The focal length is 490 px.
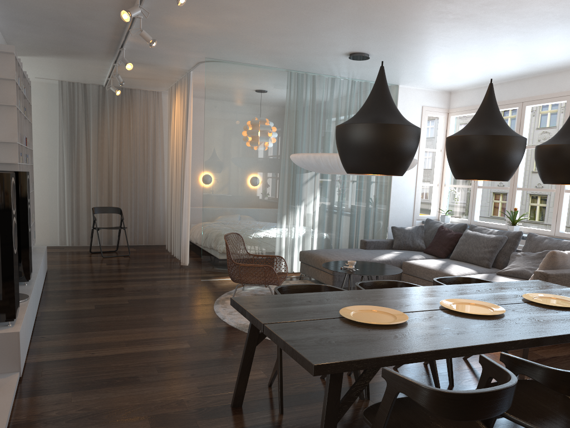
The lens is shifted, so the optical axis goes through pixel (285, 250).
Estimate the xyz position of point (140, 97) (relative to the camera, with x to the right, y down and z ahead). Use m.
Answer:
(-2.51, -2.66, 8.57)

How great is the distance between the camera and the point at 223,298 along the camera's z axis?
5.53m

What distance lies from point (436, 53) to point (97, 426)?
4886 mm

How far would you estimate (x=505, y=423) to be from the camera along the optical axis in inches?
115

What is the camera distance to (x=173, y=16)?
4.52 metres

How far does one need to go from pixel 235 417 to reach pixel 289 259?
4167 millimetres

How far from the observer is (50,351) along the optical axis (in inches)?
147

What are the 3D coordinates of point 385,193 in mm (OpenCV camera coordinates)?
(1502, -866, 7361)

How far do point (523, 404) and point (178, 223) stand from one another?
20.1 ft

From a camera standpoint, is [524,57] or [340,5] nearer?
[340,5]

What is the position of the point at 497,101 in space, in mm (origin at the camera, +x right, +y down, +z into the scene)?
(2902, -2041, 6710)

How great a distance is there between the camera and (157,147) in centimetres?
881

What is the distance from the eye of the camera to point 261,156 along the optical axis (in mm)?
6512

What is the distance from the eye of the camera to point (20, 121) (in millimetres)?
5039

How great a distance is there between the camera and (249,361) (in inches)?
114

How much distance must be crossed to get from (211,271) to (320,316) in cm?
410

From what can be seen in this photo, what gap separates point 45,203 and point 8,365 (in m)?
6.09

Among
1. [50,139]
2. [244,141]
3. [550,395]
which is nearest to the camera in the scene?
[550,395]

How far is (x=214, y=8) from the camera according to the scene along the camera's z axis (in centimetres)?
423

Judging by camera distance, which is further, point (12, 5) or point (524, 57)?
point (524, 57)

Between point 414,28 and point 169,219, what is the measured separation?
512cm

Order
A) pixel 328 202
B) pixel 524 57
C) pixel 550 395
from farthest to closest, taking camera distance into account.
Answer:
1. pixel 328 202
2. pixel 524 57
3. pixel 550 395

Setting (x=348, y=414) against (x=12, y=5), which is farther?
(x=12, y=5)
